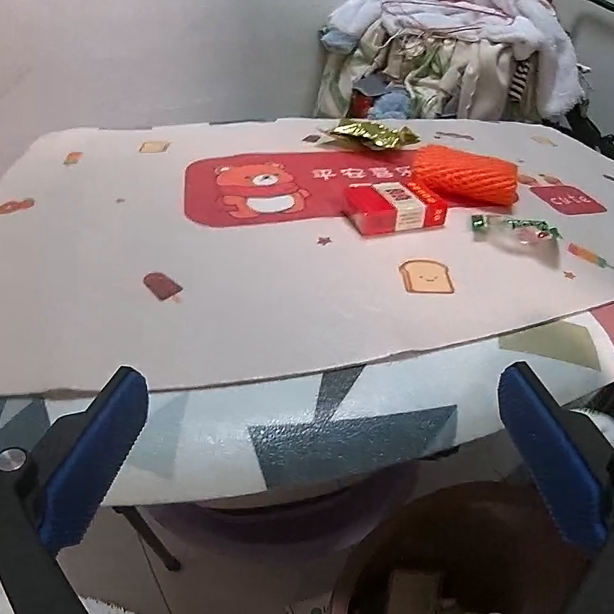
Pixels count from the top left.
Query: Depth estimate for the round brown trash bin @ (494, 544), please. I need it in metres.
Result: 0.357 metres
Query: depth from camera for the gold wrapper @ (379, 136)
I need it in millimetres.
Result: 576 millimetres
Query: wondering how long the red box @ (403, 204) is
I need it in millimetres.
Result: 97 millimetres
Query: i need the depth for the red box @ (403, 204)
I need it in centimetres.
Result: 39.7 centimetres
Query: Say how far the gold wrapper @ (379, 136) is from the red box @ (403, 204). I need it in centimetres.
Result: 20.9 centimetres
